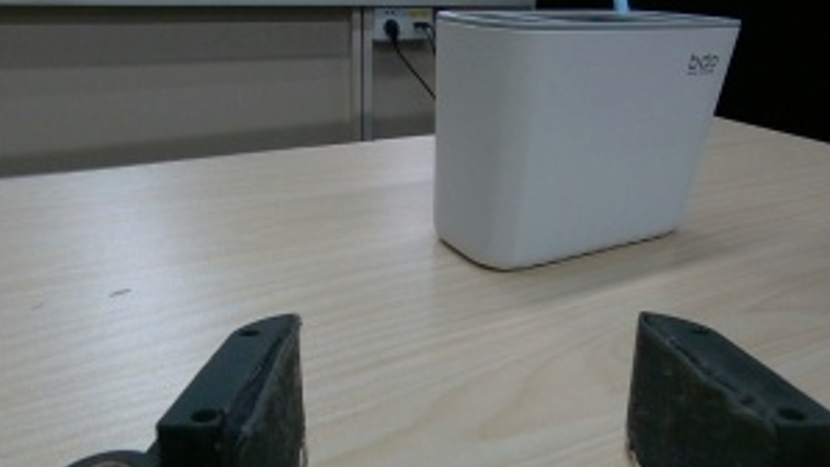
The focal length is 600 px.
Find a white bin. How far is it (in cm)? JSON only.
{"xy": [576, 93], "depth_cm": 26.2}
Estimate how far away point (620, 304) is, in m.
0.277
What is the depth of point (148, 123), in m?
1.416
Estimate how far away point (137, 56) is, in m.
1.339
